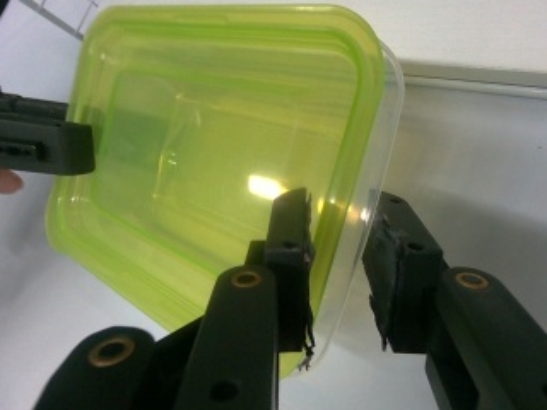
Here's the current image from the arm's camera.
**distance from camera to the spot at column 173, row 74?**
approximately 16.9 centimeters

**I want to know how far the spot at column 431, row 149 is from the camera.**
approximately 14.5 centimeters

**Work out how far the box seen at column 195, row 154 is from the camera's viewpoint.**
approximately 17.2 centimeters

**Find the depth of the spot at column 115, row 323.**
approximately 20.9 centimeters

**Checking: how far is the spot at column 477, row 316 from my camera right now?**
approximately 5.8 centimeters

**Please report the distance between the lens and the spot at column 518, row 356.**
approximately 5.0 centimeters

**depth of the spot at column 291, row 117**
approximately 14.3 centimeters

